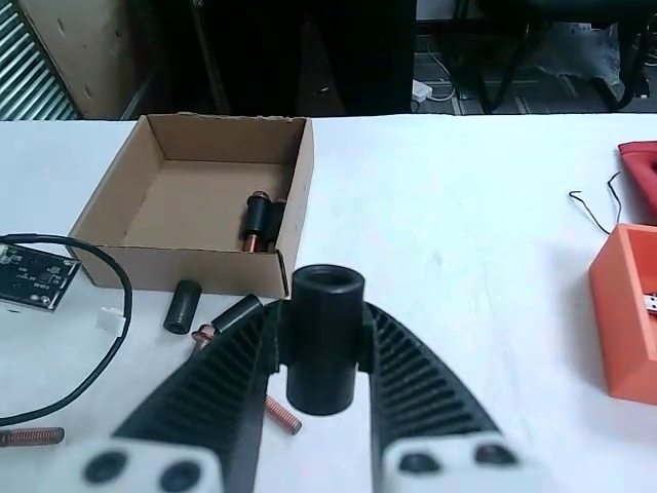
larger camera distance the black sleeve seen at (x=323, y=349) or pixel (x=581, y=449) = pixel (x=581, y=449)
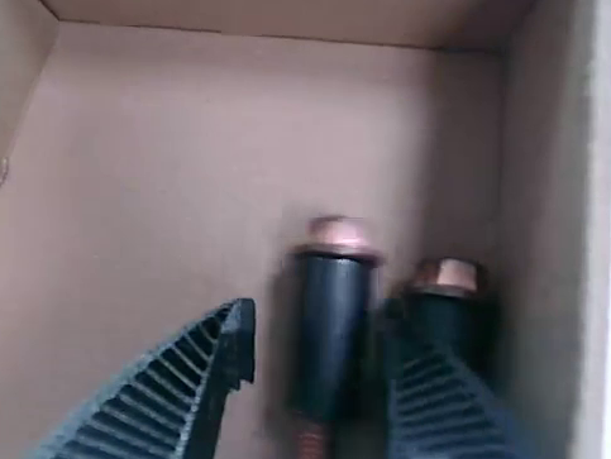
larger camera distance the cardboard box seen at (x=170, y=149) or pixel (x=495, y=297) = the cardboard box seen at (x=170, y=149)
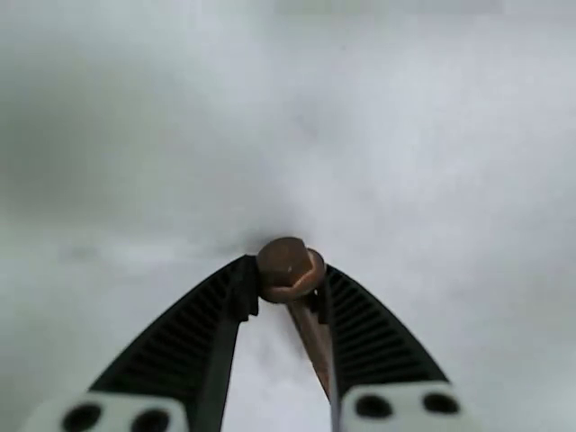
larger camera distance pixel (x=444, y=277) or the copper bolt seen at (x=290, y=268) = pixel (x=444, y=277)
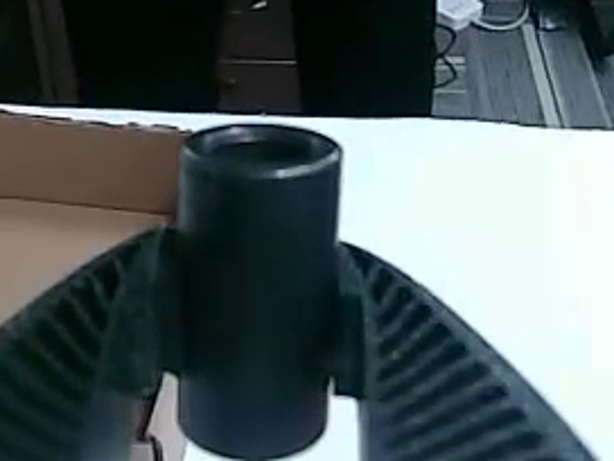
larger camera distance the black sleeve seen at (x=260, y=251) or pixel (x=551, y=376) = pixel (x=551, y=376)
